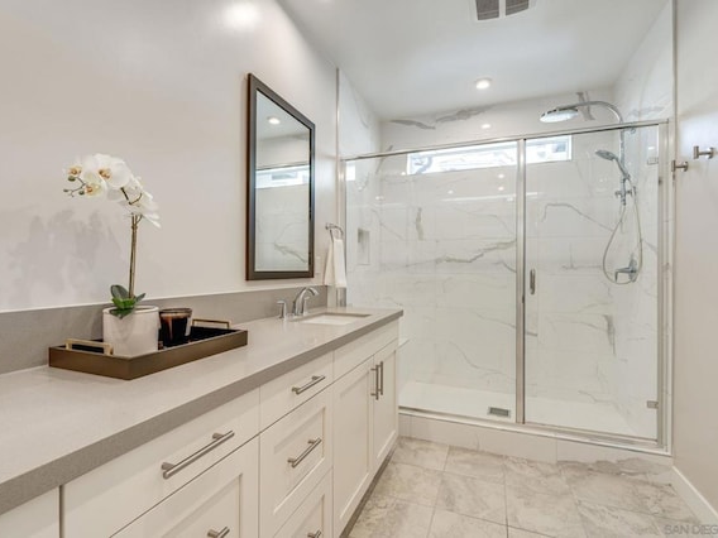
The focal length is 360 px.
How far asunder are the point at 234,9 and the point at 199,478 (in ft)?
5.79

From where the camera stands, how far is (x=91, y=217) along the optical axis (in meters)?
1.02

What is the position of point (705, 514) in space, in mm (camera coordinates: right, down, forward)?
(1463, 1037, 1547)

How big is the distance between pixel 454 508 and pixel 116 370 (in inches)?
61.7

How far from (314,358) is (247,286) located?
26.9 inches

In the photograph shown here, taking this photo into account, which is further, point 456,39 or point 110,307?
point 456,39

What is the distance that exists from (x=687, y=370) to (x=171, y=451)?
224 cm

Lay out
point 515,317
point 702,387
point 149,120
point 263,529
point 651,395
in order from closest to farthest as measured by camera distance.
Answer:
point 263,529, point 149,120, point 702,387, point 651,395, point 515,317

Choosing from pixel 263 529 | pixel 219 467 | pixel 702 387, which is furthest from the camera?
pixel 702 387

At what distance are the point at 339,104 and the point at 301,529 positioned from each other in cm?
246

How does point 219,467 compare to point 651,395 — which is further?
point 651,395

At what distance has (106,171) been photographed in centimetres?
89

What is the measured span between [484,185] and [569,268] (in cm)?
88

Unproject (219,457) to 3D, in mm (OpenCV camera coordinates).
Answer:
(-287, 388, 743)

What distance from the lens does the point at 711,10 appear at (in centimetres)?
157

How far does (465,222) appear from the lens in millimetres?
2974

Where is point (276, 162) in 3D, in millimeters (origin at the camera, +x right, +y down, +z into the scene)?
(-420, -542, 1839)

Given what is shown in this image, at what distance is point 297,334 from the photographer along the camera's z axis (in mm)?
1356

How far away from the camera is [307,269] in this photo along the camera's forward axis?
85.8 inches

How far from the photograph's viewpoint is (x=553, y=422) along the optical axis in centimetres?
227

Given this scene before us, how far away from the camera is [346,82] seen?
2702mm

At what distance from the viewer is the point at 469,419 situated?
7.61 feet

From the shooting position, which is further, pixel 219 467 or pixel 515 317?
pixel 515 317
